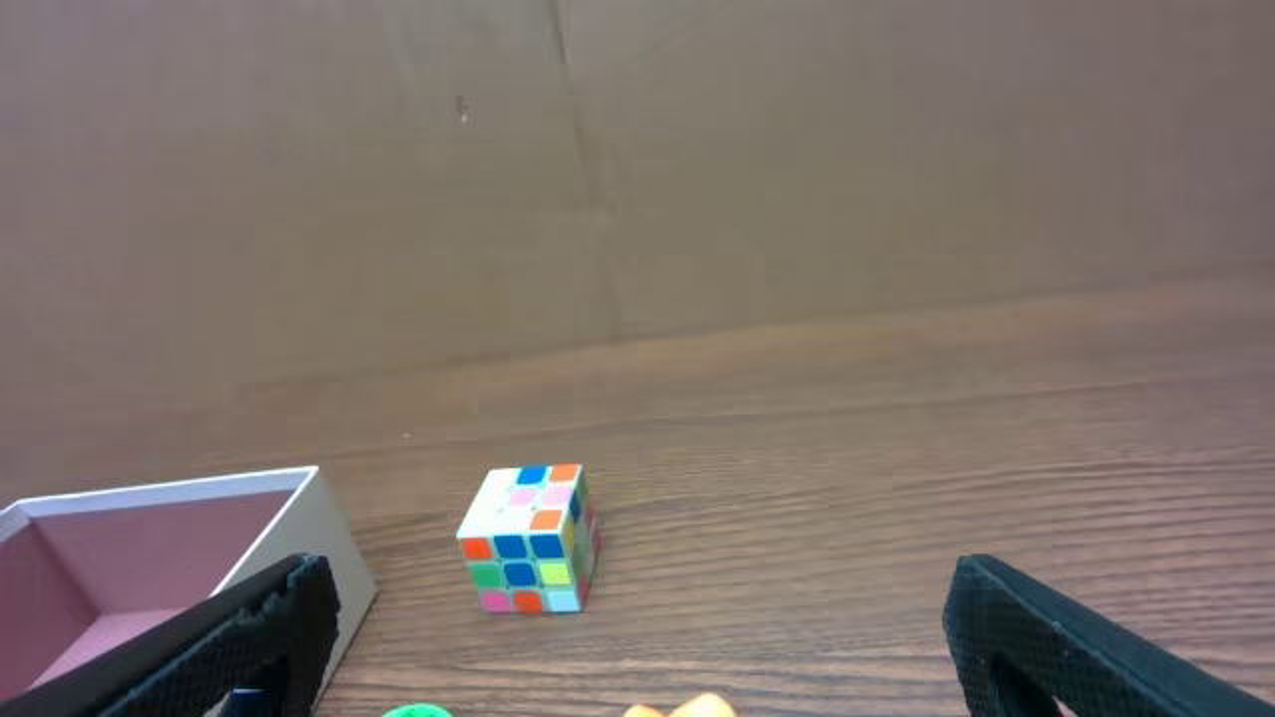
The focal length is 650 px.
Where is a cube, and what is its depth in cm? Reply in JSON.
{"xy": [528, 536], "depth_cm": 32.0}
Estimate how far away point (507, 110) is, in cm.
55.7
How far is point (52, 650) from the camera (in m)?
0.371
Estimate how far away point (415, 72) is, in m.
0.551
